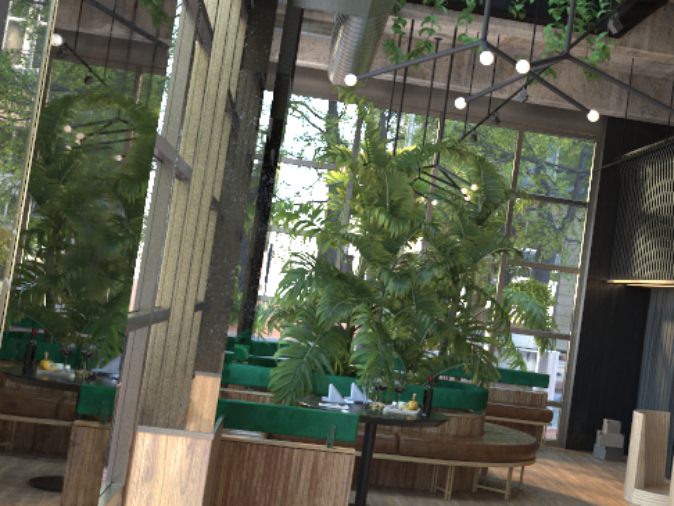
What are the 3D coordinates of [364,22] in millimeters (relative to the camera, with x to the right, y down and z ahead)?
(197, -1683, 9014)

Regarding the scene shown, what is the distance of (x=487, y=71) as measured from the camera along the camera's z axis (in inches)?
546

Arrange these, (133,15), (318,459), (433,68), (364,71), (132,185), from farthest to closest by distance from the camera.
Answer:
(433,68) > (364,71) > (318,459) > (132,185) > (133,15)

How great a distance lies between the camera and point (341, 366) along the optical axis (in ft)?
34.4

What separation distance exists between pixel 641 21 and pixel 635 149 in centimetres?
497

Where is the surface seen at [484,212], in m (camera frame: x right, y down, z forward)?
(1.32, -0.36, 10.99)

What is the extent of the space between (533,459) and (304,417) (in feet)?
12.2

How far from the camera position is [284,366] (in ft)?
33.2

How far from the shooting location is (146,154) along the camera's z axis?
2.36 meters

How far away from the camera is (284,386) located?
10.1m

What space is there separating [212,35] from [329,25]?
6.51 meters

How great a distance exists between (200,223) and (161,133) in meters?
0.52

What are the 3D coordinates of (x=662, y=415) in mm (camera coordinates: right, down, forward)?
(1859, 936, 6917)

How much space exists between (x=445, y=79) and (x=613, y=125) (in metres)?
2.25

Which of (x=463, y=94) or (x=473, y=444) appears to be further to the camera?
(x=463, y=94)

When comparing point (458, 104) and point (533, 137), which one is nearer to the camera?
point (458, 104)

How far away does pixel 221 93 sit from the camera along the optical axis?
6406 mm

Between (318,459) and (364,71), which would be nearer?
(318,459)

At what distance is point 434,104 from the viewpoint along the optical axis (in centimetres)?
1463

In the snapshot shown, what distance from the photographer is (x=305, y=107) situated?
1468 cm

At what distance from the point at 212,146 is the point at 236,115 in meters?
0.20

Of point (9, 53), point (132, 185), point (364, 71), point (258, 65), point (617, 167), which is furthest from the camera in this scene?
point (617, 167)

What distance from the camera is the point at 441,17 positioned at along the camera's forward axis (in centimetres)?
1050
